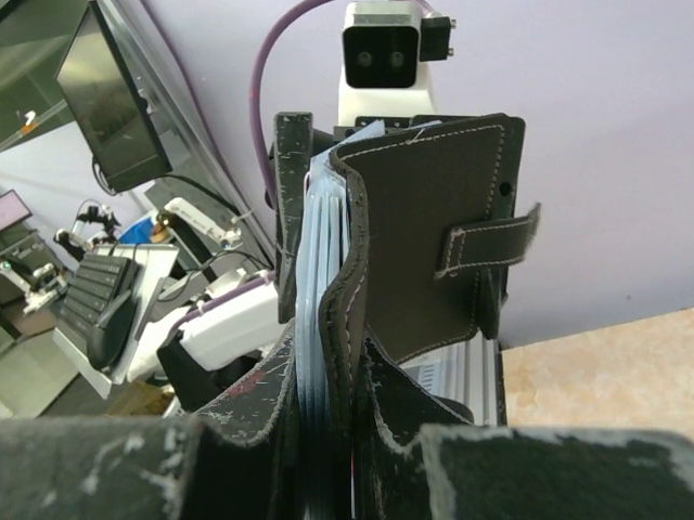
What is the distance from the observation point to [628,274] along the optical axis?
693 mm

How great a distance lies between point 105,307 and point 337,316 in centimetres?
62.4

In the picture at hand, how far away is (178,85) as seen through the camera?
2.266 feet

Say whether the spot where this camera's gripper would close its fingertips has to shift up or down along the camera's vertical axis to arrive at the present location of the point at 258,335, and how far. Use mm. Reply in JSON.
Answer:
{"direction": "down", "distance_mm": 53}

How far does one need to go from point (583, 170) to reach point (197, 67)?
560mm

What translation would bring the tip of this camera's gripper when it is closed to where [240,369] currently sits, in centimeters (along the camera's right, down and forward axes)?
(-11.6, 10.2, 37.6)

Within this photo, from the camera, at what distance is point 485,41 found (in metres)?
0.576

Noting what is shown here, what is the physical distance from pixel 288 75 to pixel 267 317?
37.0cm

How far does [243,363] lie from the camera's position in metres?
0.529

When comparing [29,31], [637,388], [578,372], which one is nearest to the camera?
[637,388]

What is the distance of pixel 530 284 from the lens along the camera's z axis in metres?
0.742

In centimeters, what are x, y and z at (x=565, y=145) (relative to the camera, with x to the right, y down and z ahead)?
(29.0, -15.2, 61.9)

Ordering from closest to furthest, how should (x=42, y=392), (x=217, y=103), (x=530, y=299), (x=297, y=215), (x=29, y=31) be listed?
(x=297, y=215)
(x=217, y=103)
(x=530, y=299)
(x=29, y=31)
(x=42, y=392)

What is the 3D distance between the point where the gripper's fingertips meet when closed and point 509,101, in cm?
55.4

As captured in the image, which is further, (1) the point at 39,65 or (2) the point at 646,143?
(1) the point at 39,65

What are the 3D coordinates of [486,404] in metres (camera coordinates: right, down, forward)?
(0.202, 0.210, 0.676)

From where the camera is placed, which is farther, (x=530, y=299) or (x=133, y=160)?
(x=530, y=299)

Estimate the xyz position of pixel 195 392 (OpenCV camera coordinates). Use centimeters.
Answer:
(-16.4, 14.4, 50.7)

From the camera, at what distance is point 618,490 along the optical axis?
31 millimetres

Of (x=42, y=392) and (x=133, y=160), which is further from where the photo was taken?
(x=42, y=392)

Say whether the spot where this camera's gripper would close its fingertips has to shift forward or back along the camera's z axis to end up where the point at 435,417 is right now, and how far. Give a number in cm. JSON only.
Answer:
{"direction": "back", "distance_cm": 7.4}

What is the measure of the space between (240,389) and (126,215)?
3.924 metres

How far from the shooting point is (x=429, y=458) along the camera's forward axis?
0.033 meters

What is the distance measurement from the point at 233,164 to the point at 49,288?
277.7cm

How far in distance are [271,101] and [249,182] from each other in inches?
5.40

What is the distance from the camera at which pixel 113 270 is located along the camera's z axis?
66.0 cm

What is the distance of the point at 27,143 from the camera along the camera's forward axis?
10.694 ft
